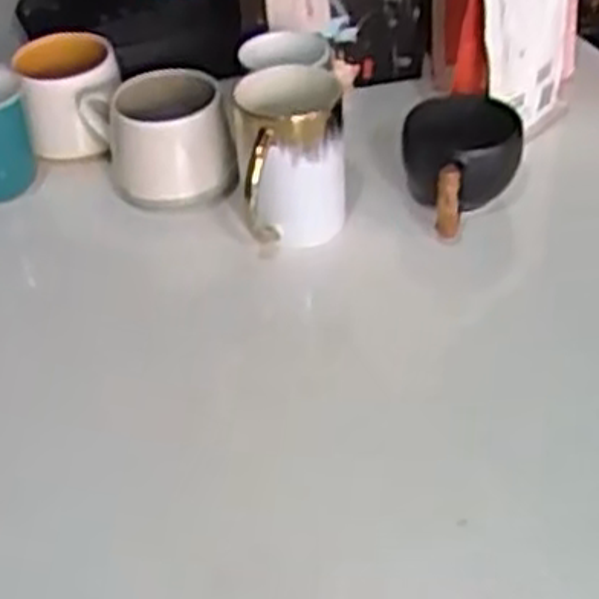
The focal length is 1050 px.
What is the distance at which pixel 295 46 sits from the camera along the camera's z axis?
0.754 meters

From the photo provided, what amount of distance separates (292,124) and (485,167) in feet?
0.438

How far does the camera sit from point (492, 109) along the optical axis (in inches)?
28.36

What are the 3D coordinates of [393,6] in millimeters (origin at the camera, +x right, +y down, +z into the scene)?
(77, -241, 873)

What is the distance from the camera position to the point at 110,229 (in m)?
0.834

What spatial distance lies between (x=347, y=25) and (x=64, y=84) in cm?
24.1

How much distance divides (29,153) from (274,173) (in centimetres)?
22.3

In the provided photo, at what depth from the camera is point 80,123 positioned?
2.578 feet

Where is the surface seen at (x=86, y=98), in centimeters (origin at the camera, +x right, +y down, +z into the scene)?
(-15.5, -14.6, 76.1)

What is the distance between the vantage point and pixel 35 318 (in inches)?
38.80

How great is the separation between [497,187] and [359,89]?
0.224 meters

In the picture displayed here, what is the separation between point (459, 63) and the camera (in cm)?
80.9

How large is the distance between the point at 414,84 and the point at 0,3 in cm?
43.7

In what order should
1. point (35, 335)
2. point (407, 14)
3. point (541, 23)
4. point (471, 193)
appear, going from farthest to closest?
point (35, 335) → point (407, 14) → point (541, 23) → point (471, 193)

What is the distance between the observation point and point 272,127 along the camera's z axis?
65.4cm

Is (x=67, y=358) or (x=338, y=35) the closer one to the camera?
(x=338, y=35)

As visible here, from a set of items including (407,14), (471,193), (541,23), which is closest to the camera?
(471,193)

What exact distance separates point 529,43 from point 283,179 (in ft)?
0.779

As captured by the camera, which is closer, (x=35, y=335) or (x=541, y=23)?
(x=541, y=23)

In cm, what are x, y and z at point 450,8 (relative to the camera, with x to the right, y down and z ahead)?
(11.7, -22.6, 82.2)

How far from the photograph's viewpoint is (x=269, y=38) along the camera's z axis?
784 millimetres

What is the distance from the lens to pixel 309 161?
2.227 feet

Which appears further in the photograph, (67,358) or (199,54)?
(67,358)
